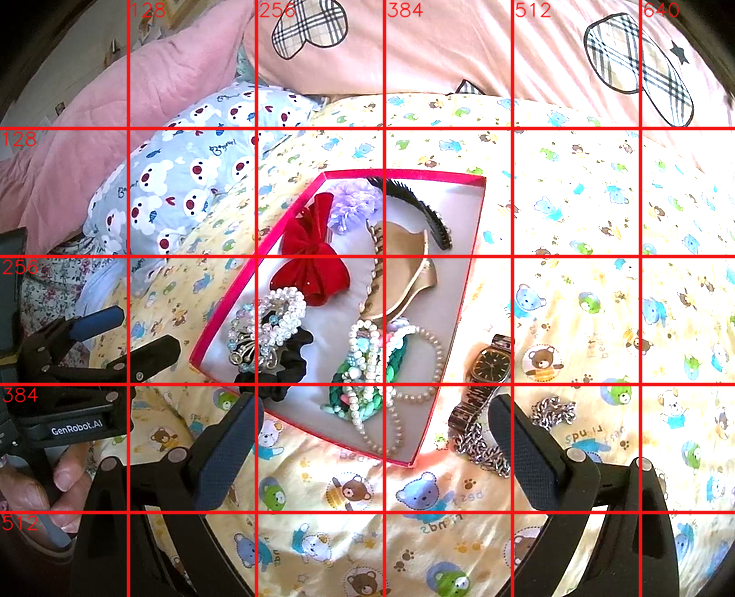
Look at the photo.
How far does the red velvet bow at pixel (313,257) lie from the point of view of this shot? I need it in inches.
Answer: 10.2
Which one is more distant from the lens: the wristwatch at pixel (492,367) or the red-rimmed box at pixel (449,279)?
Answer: red-rimmed box
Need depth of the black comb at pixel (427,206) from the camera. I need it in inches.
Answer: 10.8
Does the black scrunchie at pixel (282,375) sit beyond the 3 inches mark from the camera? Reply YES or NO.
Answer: YES.
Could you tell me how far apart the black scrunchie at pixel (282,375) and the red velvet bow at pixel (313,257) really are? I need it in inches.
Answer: 4.6
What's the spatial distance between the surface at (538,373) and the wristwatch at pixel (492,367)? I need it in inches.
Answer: 1.4
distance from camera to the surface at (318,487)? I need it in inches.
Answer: 6.3
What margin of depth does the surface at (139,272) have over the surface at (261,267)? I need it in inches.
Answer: 3.2
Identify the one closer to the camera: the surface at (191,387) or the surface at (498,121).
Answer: surface at (191,387)
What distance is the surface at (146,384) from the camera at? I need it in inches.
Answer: 10.0
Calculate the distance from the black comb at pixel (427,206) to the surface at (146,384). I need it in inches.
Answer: 15.3
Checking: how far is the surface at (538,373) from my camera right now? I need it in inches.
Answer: 6.8
